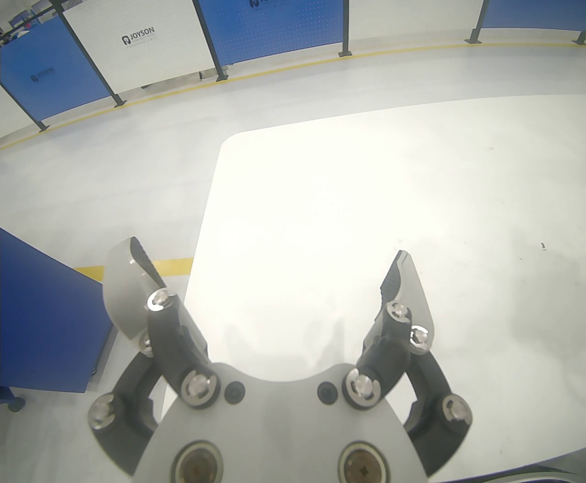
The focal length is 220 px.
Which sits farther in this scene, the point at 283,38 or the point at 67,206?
the point at 283,38

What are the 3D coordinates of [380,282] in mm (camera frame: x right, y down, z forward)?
(118, 50, 267)

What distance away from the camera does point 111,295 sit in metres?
0.080

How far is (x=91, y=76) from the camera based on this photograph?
261.3 cm

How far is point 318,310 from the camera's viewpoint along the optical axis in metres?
0.259

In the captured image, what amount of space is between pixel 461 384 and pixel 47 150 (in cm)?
417.7

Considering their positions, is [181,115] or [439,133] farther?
[181,115]

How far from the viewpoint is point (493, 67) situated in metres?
1.833

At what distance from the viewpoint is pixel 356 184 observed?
14.60 inches

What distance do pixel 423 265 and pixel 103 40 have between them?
3850 millimetres

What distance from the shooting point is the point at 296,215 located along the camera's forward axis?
0.352 meters

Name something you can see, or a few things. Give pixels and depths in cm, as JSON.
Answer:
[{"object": "white tabletop", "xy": [366, 182], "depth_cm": 37.0}]

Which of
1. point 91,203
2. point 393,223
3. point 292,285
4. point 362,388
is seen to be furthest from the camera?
point 91,203

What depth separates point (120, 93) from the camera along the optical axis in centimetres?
294.1

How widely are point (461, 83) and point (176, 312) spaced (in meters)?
2.677

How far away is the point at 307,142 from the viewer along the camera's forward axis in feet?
1.507

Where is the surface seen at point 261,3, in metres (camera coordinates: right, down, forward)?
(-0.232, -2.407, 2.049)

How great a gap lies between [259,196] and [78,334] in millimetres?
947
